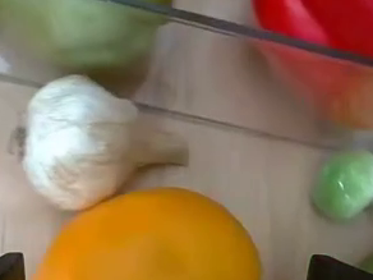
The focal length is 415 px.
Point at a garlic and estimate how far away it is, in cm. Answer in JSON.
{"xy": [83, 140], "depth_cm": 12.8}
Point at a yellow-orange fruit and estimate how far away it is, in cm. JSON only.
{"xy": [147, 274], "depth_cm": 11.8}
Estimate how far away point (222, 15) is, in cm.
18.7
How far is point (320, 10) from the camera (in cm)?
13.6
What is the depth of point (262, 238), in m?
0.177
